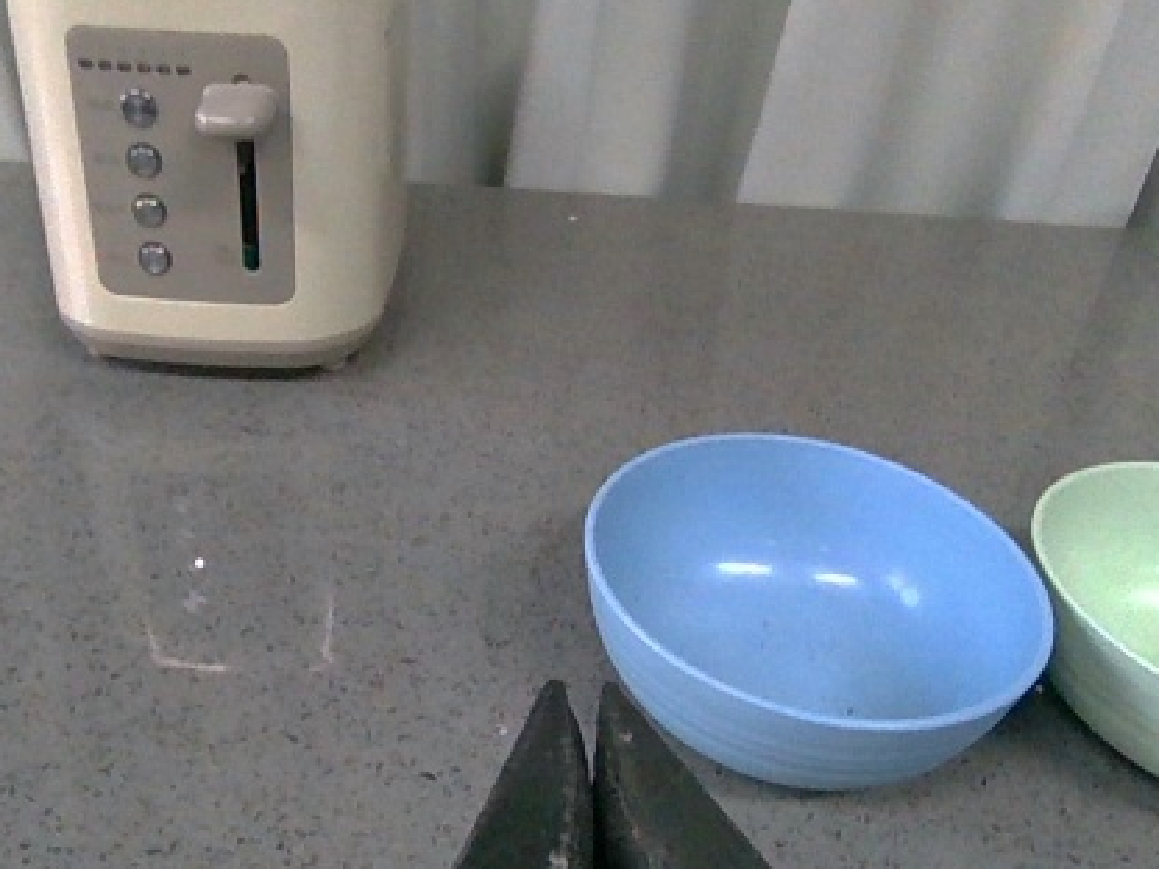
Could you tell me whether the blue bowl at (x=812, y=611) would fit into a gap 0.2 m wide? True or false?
true

